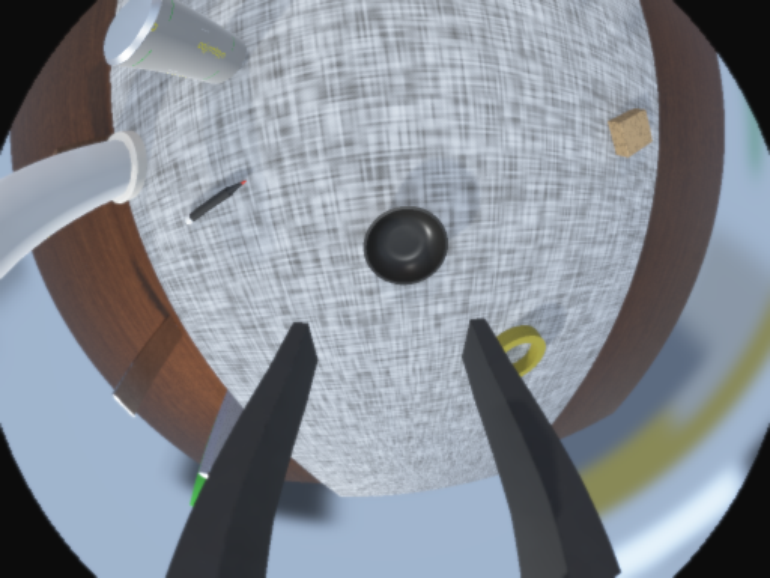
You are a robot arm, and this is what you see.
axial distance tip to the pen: 13.7 centimetres.
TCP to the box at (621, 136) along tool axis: 15.3 centimetres.
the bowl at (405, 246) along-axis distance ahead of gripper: 15.7 centimetres.
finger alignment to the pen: 17.7 centimetres to the left; 4.8 centimetres up.
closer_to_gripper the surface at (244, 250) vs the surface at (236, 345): The surface at (244, 250).
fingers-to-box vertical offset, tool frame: 15.0 centimetres up.
